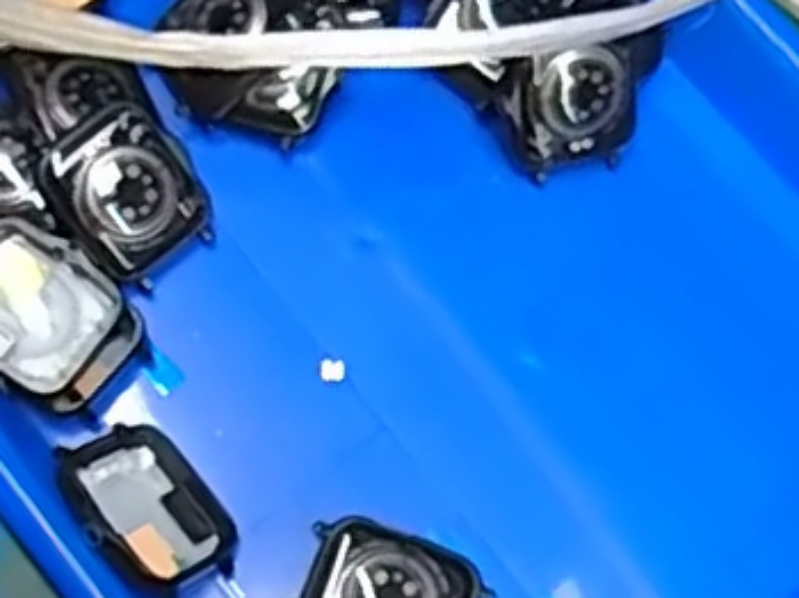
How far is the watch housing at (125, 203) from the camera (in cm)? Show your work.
Edges: (82, 124), (171, 260)
Physical size: about 4.4 cm
Size in the image = sqrt((171 - 82)^2 + (260 - 124)^2) = 163 px
Focal length: about 1300 px
Depth = focal length * physical size / size in the image = 1300 * 4.4 / 163 = 35.1 cm
